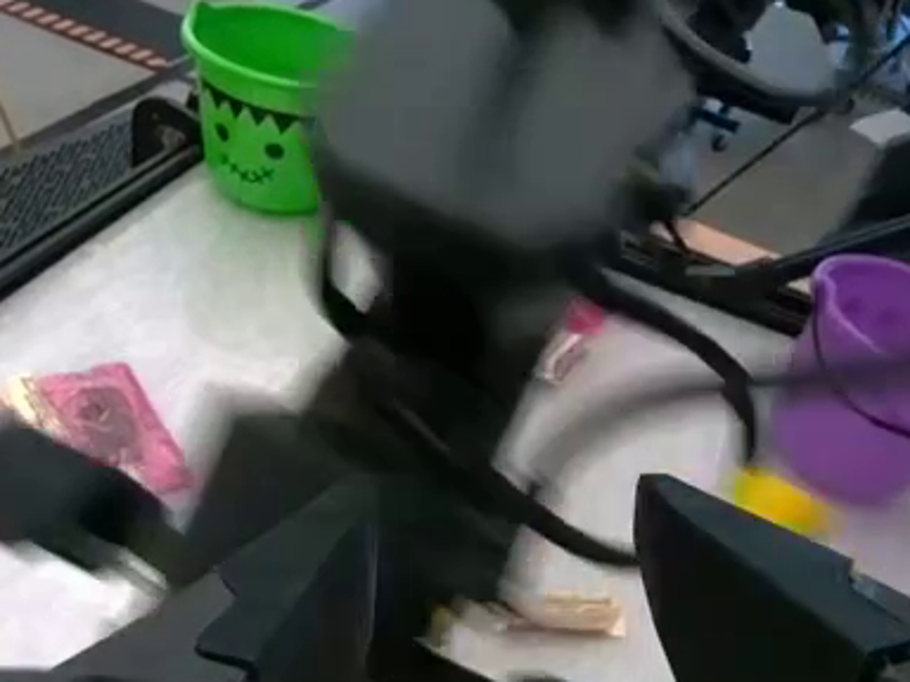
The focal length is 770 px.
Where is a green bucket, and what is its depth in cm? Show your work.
Position in the image: (266, 46)
Edges: (233, 198), (271, 5)
Apparent size = sqrt((271 - 233)**2 + (198 - 5)**2) = 197 px
Physical size ~ 17.9 cm
Distance = focal length * physical size / apparent size = 770 * 17.9 / 197 = 70.0 cm
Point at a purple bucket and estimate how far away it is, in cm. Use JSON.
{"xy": [892, 313], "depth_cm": 59.2}
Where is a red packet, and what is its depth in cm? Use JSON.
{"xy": [86, 406], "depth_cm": 46.1}
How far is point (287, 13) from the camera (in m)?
0.679
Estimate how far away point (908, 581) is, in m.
0.526
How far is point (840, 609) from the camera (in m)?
0.066
